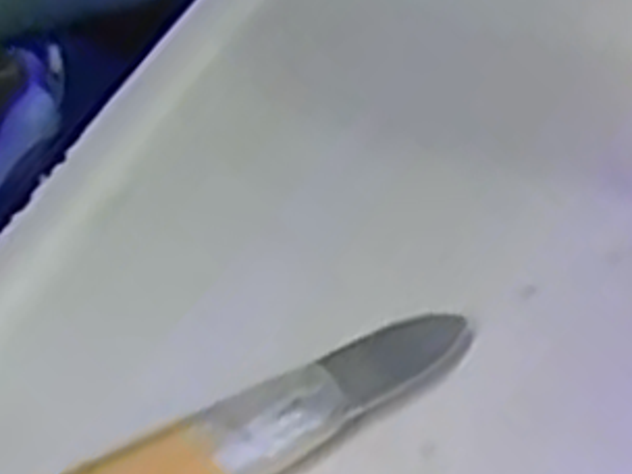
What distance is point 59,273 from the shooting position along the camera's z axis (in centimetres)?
46.0

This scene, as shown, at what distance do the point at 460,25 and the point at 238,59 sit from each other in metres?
0.08

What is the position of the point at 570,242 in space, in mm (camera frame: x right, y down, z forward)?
(82, 2, 464)

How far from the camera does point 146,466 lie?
0.39 m

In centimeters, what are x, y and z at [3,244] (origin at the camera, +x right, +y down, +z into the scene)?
(-10.0, 0.2, 46.8)

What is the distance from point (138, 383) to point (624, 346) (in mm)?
149

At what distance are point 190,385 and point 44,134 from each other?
0.433ft

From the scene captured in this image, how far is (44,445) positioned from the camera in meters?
0.42

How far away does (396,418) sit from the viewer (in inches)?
16.50

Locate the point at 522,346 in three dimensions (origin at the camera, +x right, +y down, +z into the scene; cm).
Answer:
(6.3, 3.3, 44.2)

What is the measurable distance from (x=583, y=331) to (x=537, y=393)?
1.09 inches

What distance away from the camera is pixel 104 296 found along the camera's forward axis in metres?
0.46

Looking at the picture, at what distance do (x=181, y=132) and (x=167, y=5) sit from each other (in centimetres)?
12.9

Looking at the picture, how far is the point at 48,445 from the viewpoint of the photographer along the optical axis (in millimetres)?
421

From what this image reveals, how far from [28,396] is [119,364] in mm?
30

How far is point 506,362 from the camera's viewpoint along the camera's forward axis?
0.44m

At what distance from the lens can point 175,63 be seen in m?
0.51

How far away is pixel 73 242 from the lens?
46.8 centimetres
